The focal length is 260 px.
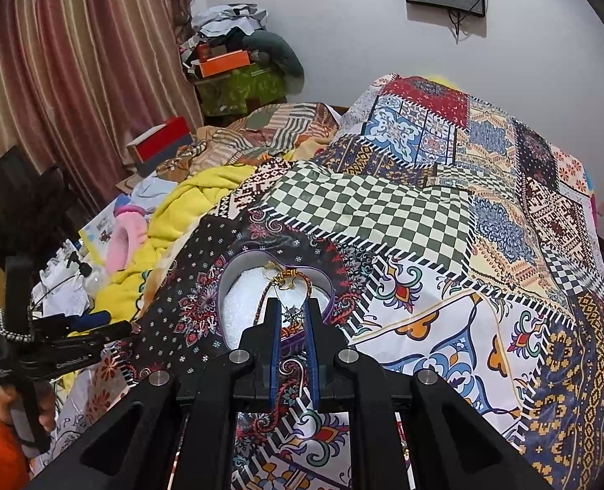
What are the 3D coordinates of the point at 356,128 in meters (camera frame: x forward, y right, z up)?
(0.514, 0.122, 0.255)

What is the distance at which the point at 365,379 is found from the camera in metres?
0.068

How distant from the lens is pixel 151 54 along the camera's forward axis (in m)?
1.106

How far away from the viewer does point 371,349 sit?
0.197 metres

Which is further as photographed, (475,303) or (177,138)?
(177,138)

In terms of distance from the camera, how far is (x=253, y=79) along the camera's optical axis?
129.1 centimetres

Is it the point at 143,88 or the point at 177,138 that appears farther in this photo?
the point at 143,88

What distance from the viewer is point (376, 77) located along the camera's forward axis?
3.976 feet

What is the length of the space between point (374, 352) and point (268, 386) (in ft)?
0.497

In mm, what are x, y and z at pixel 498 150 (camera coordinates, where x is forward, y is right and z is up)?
(446, 472, 221)

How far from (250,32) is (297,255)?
4.966 ft

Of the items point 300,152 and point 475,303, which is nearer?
point 475,303

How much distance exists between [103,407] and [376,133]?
0.641 m

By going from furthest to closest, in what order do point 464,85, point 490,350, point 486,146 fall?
point 464,85
point 486,146
point 490,350

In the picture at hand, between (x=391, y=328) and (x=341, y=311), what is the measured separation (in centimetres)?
4.8

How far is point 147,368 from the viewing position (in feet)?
0.690

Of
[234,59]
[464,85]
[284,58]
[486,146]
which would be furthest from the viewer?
[284,58]

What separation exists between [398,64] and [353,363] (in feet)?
5.011

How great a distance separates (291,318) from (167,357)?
13.8cm

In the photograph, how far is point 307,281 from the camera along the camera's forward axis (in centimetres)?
21.7

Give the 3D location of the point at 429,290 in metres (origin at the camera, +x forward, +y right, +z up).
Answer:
(0.205, 0.113, -0.040)

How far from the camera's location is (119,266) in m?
0.522

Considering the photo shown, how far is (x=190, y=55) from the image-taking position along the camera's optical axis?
1249 mm
